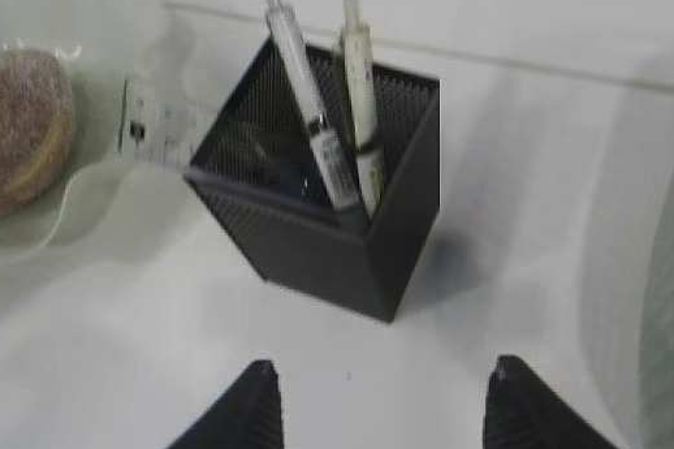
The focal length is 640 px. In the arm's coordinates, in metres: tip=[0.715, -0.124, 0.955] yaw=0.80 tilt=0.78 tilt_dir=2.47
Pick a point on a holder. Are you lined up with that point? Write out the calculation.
Holder: at (293, 241)
Where the gripper would land if lowered vertically: (412, 433)
Offset right in the image ≈ -0.041 m
Offset up in the image ≈ 0.066 m
Image right, in the arm's axes = (cos(yaw), sin(yaw)) = (cos(0.80), sin(0.80)) = (0.697, 0.717)
Image up, in the arm's axes = (-sin(yaw), cos(yaw)) = (-0.717, 0.697)
Move = offset right × image right + offset up × image up = -0.041 × (0.697, 0.717) + 0.066 × (-0.717, 0.697) = (-0.076, 0.017) m
New position = tip + move = (0.715, -0.124) + (-0.076, 0.017) = (0.639, -0.107) m
Distance to move = √((-0.076)² + 0.017²) = 0.078 m
Lined up (within 0.02 m)? 0.078 ≥ 0.02, so no
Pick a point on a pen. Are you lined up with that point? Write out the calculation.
Pen: at (324, 142)
Where the gripper would land if lowered vertically: (412, 433)
Offset right in the image ≈ -0.025 m
Offset up in the image ≈ 0.098 m
Image right, in the arm's axes = (cos(yaw), sin(yaw)) = (cos(0.80), sin(0.80)) = (0.697, 0.717)
Image up, in the arm's axes = (-sin(yaw), cos(yaw)) = (-0.717, 0.697)
Move = offset right × image right + offset up × image up = -0.025 × (0.697, 0.717) + 0.098 × (-0.717, 0.697) = (-0.088, 0.050) m
New position = tip + move = (0.715, -0.124) + (-0.088, 0.050) = (0.627, -0.074) m
Distance to move = √((-0.088)² + 0.050²) = 0.101 m
Lined up (within 0.02 m)? 0.101 ≥ 0.02, so no
